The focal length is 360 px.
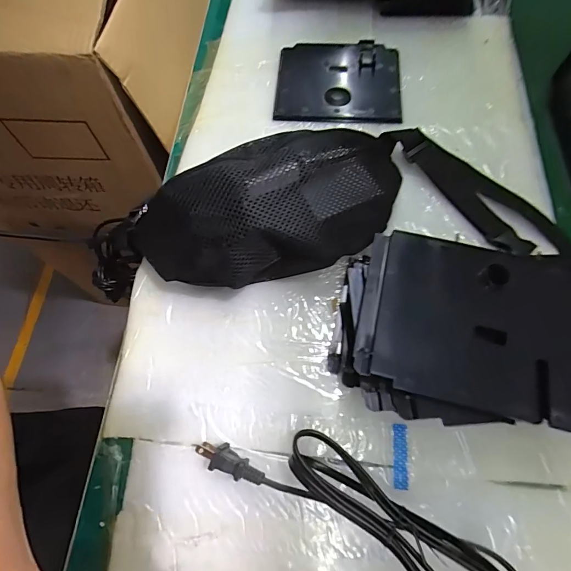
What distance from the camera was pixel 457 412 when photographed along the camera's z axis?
0.826 feet

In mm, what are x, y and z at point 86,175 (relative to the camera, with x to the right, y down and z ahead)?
(-277, -153, 506)

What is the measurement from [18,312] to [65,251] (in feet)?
1.879

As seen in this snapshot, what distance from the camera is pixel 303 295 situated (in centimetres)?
36.1

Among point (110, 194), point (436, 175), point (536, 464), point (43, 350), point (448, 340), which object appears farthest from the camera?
point (43, 350)

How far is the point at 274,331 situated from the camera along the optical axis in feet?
1.133

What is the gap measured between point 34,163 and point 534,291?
1.939 ft

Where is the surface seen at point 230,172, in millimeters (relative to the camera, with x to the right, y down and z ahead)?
(-46, -95, 305)

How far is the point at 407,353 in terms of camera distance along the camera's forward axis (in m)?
0.257

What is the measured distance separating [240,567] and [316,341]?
0.187 metres

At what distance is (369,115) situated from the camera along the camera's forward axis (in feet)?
1.440

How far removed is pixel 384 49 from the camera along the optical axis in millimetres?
476

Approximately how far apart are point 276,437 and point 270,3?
0.635 m

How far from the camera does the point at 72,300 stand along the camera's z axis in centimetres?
111.5

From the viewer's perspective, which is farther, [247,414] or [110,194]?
[110,194]

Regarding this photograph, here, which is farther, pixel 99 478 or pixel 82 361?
pixel 82 361

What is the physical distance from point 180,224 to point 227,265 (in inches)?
2.09

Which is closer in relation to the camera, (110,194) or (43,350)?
(110,194)

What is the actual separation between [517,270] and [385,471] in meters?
0.191

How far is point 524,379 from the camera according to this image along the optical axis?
0.836 ft

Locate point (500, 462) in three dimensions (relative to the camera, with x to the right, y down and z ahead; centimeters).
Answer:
(17.6, 14.4, 29.7)

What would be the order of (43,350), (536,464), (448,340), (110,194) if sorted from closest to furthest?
1. (448,340)
2. (536,464)
3. (110,194)
4. (43,350)

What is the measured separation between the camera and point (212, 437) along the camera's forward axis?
1.036 feet
